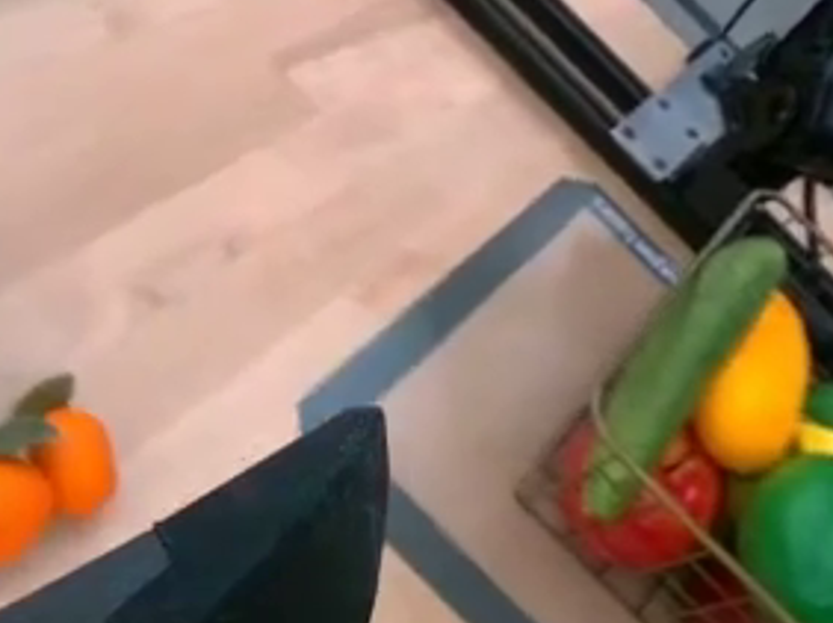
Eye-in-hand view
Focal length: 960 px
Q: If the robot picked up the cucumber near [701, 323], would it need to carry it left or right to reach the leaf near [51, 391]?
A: left
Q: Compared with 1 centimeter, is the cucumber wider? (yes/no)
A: Yes
